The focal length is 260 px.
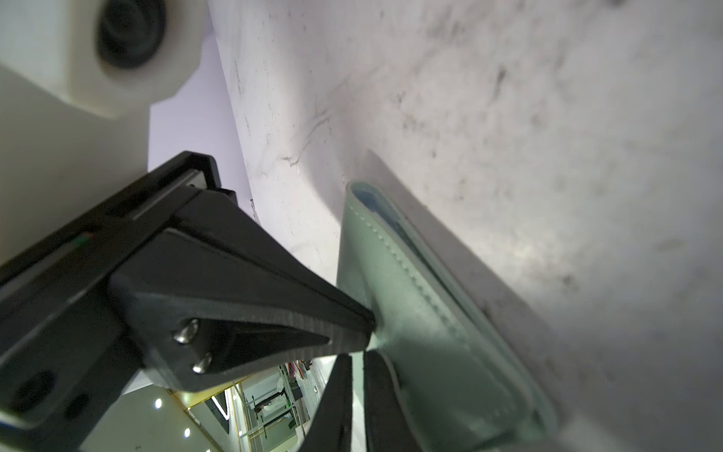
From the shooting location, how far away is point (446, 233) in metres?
0.069

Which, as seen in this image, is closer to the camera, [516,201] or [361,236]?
[516,201]

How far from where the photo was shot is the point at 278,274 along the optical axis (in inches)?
3.55

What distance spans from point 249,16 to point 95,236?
182 millimetres

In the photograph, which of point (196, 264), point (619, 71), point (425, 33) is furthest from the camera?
point (196, 264)

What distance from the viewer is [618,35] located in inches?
1.29

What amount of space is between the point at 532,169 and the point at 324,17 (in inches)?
3.48

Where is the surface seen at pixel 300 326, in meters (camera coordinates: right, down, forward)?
(-0.022, 0.033, 0.091)

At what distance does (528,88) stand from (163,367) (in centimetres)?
13.3

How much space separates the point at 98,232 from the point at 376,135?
9.1 cm

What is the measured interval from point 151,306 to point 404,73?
93 millimetres

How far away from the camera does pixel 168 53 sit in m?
0.057

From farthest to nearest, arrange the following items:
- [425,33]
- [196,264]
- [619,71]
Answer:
[196,264], [425,33], [619,71]

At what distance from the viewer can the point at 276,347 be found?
103mm

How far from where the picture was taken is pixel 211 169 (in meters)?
0.121

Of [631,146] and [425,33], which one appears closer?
[631,146]

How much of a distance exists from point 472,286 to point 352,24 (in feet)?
0.262

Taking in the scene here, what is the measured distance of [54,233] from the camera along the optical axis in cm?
7.3

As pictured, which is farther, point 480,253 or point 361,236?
point 361,236

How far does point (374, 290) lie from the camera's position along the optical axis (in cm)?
9.7

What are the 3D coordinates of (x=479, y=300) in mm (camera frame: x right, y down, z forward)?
(30, 18, 67)

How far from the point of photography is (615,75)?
34mm

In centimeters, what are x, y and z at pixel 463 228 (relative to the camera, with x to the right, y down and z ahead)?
(2.5, 0.1, 6.4)
